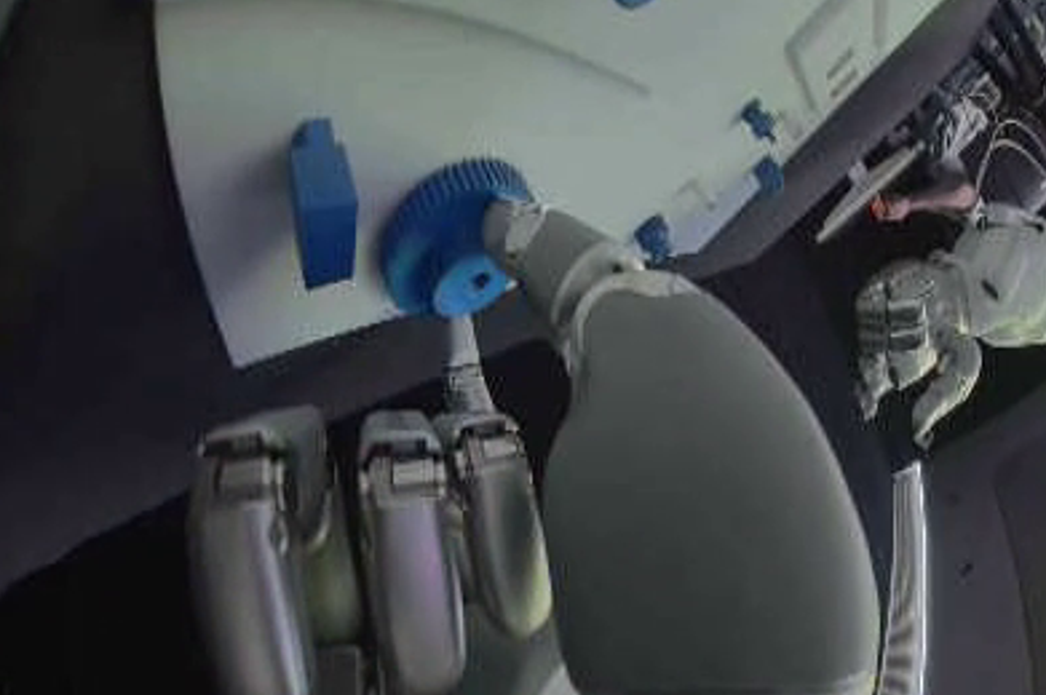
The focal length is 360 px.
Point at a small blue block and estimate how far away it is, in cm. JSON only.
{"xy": [325, 204], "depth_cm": 5.8}
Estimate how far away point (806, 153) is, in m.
0.288
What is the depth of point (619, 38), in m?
0.088
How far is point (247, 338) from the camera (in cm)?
10.2
